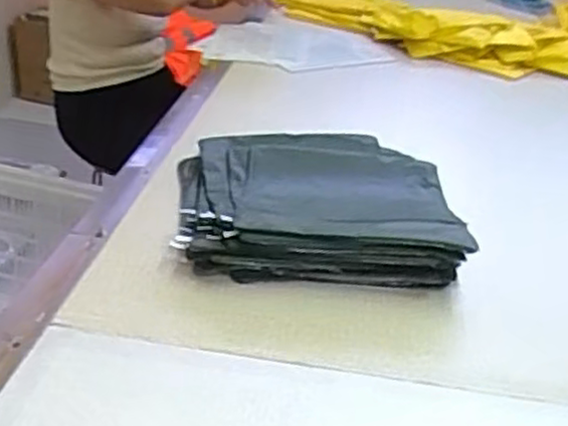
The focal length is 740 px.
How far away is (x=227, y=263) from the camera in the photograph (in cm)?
79.1

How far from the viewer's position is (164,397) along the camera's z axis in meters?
0.633

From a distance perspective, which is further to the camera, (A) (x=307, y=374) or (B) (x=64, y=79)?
(B) (x=64, y=79)

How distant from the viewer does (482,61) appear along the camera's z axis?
5.529ft

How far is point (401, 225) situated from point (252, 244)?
7.34 inches

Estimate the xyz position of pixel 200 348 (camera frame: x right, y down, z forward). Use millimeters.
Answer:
(-78, 127, 701)

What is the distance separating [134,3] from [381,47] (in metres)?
0.567

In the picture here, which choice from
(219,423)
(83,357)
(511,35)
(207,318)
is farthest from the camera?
(511,35)

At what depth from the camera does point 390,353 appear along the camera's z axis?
71.3 cm

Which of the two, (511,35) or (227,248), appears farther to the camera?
(511,35)

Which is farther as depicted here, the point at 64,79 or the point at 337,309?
the point at 64,79

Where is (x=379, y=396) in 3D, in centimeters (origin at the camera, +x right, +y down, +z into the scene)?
(8.5, 16.4, 65.9)

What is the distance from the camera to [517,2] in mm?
2492

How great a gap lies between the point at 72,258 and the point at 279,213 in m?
0.233

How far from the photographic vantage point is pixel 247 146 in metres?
1.044

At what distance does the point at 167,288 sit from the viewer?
78.8cm

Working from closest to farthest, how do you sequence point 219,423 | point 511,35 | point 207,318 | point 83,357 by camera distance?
1. point 219,423
2. point 83,357
3. point 207,318
4. point 511,35

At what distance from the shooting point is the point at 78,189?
71.11 inches

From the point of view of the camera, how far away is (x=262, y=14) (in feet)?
5.980

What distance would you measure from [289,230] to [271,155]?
0.271 m

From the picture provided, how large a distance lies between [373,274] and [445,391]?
169 mm

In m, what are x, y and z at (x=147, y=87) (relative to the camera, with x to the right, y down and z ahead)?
(-0.342, -0.313, 1.871)

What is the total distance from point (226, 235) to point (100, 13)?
3.567 feet
